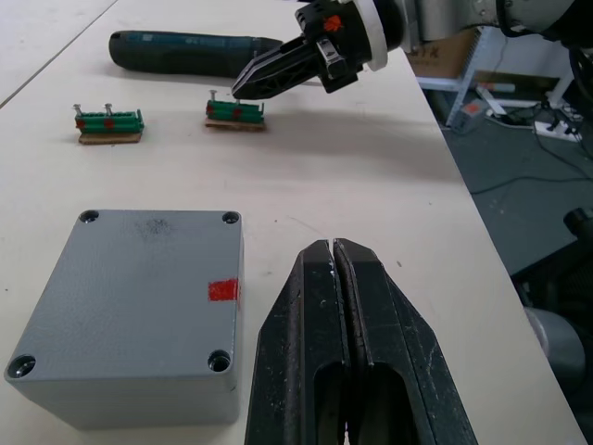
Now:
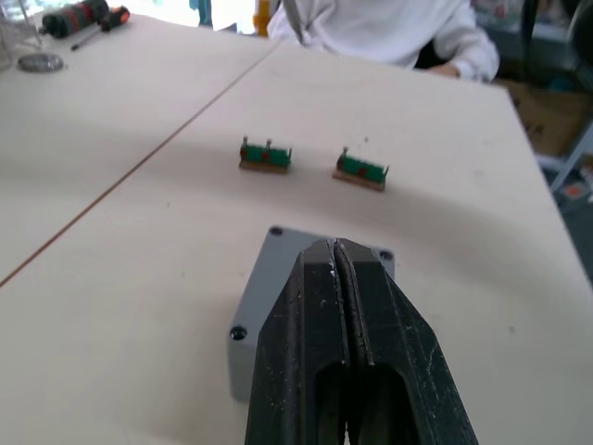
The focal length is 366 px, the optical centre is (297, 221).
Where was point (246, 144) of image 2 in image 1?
[80, 113]
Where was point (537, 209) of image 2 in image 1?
[425, 129]
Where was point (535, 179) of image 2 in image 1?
[420, 98]
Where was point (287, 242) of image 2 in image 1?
[103, 229]
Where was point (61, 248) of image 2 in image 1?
out of view
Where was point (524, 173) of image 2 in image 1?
[410, 94]
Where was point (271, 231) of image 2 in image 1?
[84, 217]
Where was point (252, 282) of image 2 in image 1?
[51, 290]
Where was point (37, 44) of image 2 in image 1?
out of view
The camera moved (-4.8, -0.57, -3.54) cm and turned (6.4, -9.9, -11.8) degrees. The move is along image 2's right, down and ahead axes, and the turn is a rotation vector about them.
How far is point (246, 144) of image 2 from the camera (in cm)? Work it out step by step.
In image 1: (80, 113)
Lens distortion: small
With the camera's turn undone = (80, 113) rotated by (-6.4, 9.9, 11.8) degrees = (182, 131)
Parallax in x = 182 - 246 = -64 px
Pixels from centre = 182 - 297 = -115 px
Depth = (focal length * move right - pixels from centre * move ahead) / parallax = (366 * (-4.8) - (-115) * (-3.54)) / (-64) = (-1756.8 - 407.1) / (-64) = -2163.9 / (-64) = 33.8 cm
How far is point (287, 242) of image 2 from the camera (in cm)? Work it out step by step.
In image 1: (103, 229)
Lens distortion: small
With the camera's turn undone = (103, 229) rotated by (-6.4, 9.9, 11.8) degrees = (175, 237)
Parallax in x = 175 - 287 = -112 px
Pixels from centre = 175 - 297 = -122 px
Depth = (focal length * move right - pixels from centre * move ahead) / parallax = (366 * (-4.8) - (-122) * (-3.54)) / (-112) = (-1756.8 - 431.88) / (-112) = -2188.68 / (-112) = 19.5 cm
